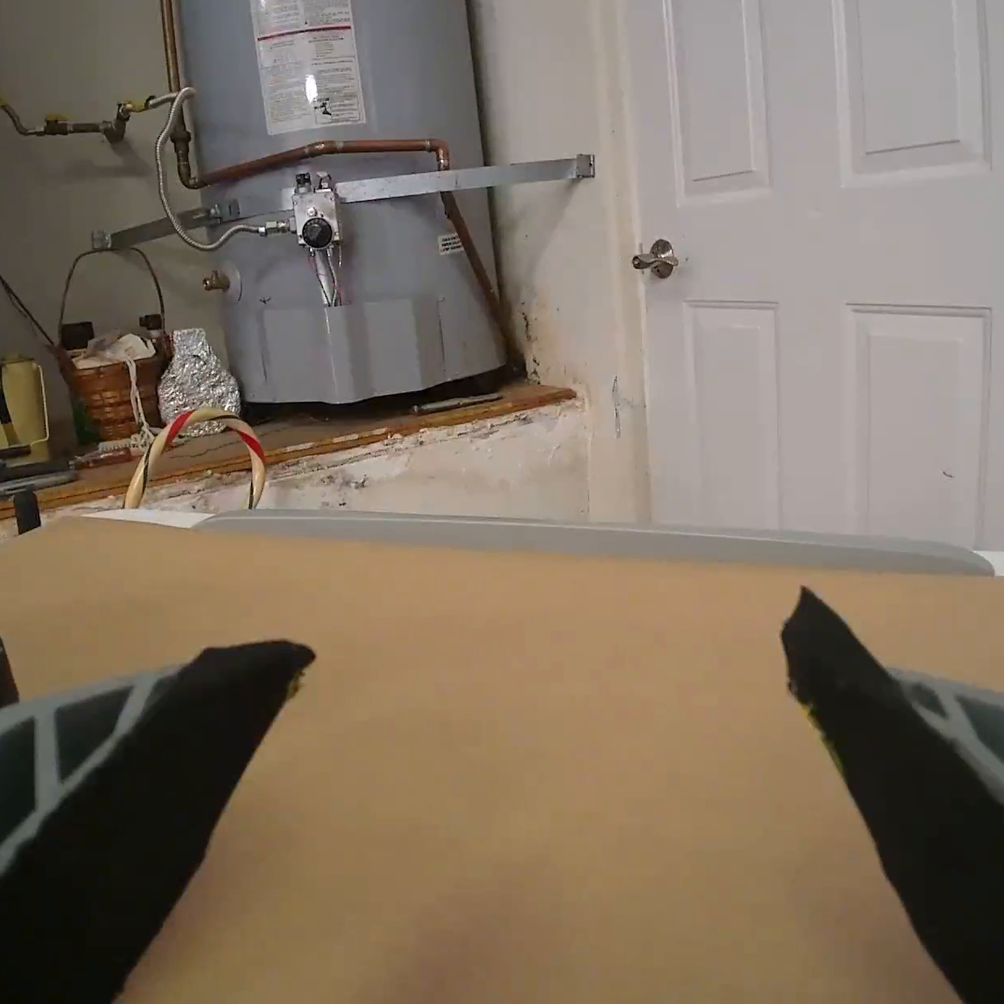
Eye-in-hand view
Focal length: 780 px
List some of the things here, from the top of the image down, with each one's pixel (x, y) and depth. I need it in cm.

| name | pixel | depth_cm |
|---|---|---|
| crumpled aluminum foil | [197, 376] | 155.4 |
| brown wicker basket | [102, 391] | 145.0 |

